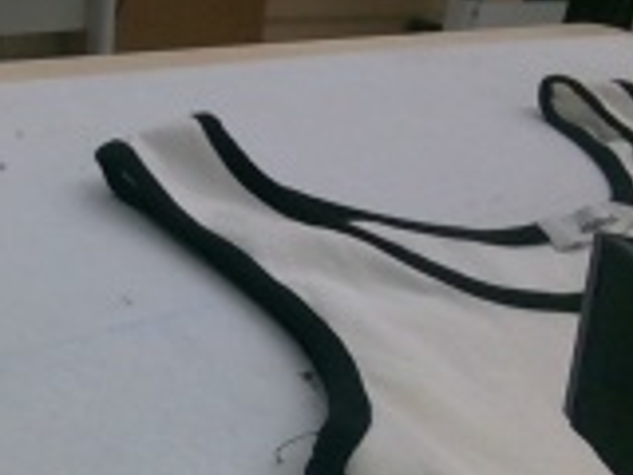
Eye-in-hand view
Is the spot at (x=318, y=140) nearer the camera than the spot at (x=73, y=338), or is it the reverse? the spot at (x=73, y=338)
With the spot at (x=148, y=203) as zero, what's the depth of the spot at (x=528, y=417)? -0.066m
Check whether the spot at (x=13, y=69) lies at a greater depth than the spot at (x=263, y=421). yes
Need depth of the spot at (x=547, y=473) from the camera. 0.209m
